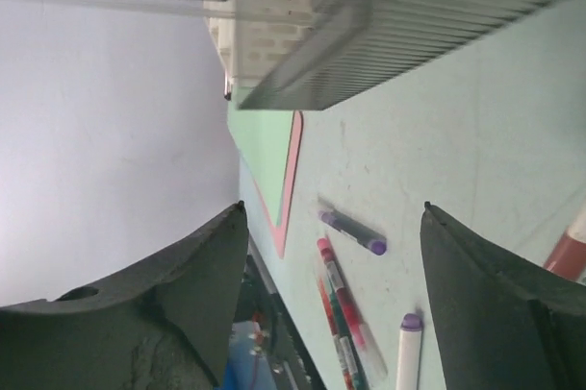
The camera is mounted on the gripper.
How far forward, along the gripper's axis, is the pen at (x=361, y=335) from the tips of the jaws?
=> Roughly 1.8 centimetres ahead of the tips.
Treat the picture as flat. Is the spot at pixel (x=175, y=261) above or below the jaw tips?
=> In the picture, the spot at pixel (x=175, y=261) is below the jaw tips.
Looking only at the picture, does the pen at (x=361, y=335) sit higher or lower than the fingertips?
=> The pen at (x=361, y=335) is lower in the picture.
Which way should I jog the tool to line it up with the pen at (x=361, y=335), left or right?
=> It's right for the pen at (x=361, y=335).
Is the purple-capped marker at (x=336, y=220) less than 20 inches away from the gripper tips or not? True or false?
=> true
